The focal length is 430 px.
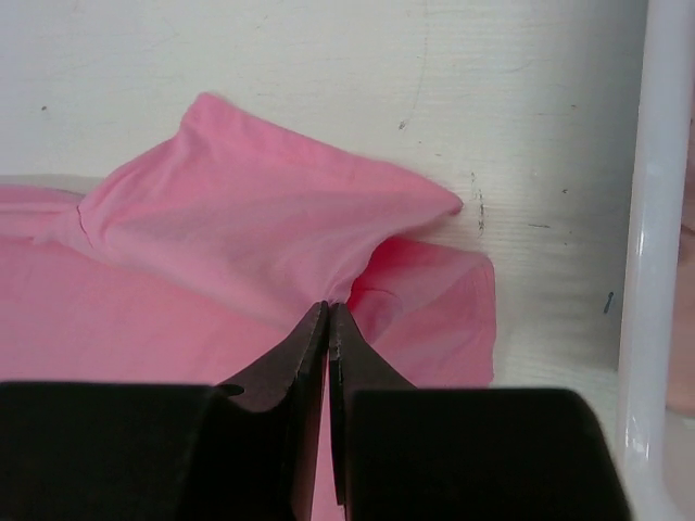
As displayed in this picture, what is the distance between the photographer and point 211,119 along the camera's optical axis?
272 mm

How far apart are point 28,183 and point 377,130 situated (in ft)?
0.877

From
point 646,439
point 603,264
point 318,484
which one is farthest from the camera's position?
point 603,264

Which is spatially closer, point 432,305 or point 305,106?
point 432,305

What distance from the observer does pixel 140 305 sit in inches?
11.56

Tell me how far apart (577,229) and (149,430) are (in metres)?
0.244

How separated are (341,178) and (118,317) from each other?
0.187 m

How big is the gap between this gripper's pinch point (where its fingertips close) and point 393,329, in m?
0.095

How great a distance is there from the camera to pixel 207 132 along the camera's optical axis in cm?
27.2

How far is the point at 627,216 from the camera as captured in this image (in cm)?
22.3

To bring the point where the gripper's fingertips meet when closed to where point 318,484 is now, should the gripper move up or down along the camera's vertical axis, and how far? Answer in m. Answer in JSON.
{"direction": "down", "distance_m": 0.031}

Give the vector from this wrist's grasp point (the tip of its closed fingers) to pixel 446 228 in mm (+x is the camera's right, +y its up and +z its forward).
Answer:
(64, 39, 97)

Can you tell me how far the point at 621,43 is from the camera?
0.717 feet

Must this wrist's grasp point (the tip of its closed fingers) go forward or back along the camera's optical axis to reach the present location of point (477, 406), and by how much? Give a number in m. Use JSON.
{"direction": "back", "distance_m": 0.115}

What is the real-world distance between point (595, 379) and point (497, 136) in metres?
0.145

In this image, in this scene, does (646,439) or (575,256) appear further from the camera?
(575,256)

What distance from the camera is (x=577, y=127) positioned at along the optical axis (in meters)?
0.226

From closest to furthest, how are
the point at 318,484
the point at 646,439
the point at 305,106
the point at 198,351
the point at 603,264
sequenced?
the point at 318,484 → the point at 646,439 → the point at 603,264 → the point at 305,106 → the point at 198,351

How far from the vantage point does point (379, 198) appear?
0.796ft

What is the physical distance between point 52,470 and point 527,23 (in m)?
0.275

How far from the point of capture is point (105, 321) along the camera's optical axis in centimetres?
30.1

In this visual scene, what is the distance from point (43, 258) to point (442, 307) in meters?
0.285

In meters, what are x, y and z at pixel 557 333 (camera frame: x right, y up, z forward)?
(0.116, -0.037, 0.235)

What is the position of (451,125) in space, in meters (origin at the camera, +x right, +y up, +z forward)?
(0.059, 0.081, 0.242)

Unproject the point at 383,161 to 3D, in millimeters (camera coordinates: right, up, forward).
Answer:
(21, 63, 253)

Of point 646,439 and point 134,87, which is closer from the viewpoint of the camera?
point 646,439

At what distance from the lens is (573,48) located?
22.4 cm
